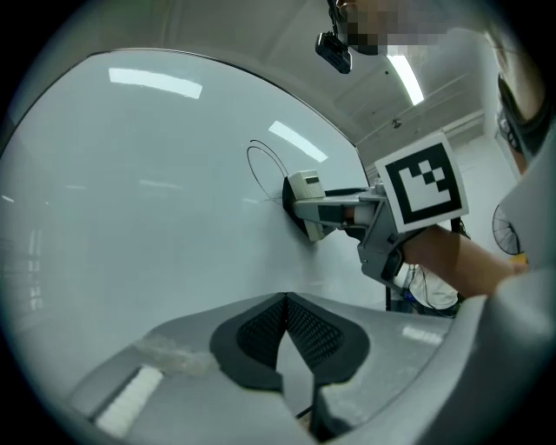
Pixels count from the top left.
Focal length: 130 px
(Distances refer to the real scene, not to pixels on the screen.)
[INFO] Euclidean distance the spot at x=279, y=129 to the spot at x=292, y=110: 13.3 cm.
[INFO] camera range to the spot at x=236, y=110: 19.4 cm.
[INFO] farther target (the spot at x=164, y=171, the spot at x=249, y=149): The spot at x=249, y=149.
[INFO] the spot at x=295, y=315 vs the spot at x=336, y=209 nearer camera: The spot at x=295, y=315.
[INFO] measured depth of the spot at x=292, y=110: 30.3 cm.
